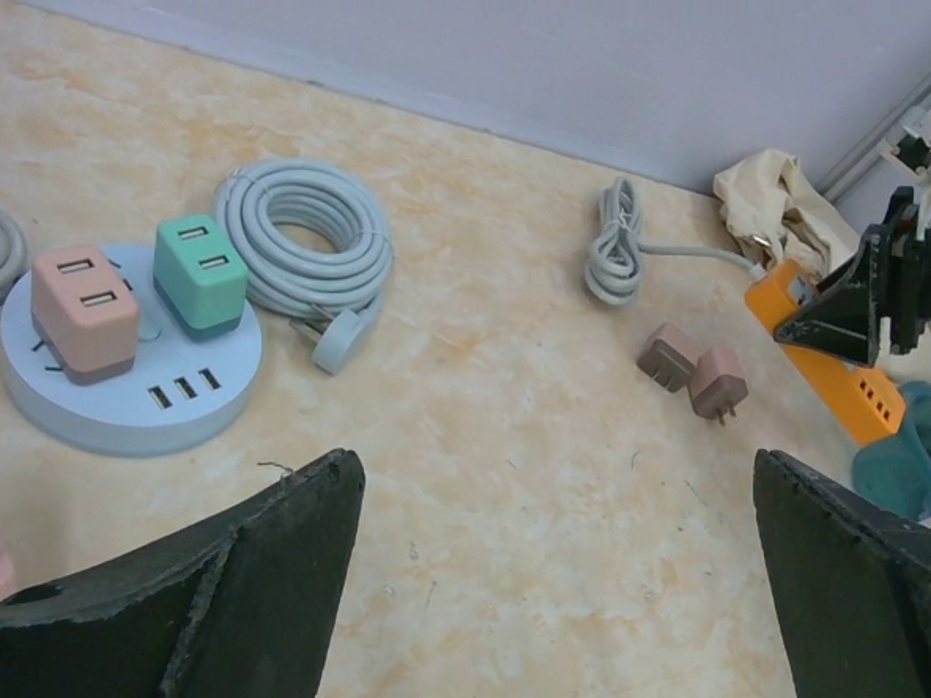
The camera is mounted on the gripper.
> If the teal plug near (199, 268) and the orange power strip were packed in a box in reverse order from how the photo shows them, which side would the teal plug be on, right or left? Answer in JSON.
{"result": "right"}
> To move the teal plug farther from the frame's centre, would a right or left pan of the camera help? Answer in JSON.
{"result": "right"}
> Sliding the orange power strip straight sideways out of the frame, which way is the shorter trip, right or left? Answer in JSON.
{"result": "right"}
> With +z pointing forward from the camera, does the socket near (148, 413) have the lesser z coordinate compared with the orange power strip? Answer in JSON.
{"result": "yes"}
> If a point cloud filter discards everything nearer than a cutoff distance, which of the socket or the orange power strip could survive while the other is cut? Answer in JSON.
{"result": "the orange power strip"}
> After a quarter turn clockwise of the image, which of the teal plug or the socket lies closer to the right edge? Answer in JSON.
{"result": "the teal plug"}
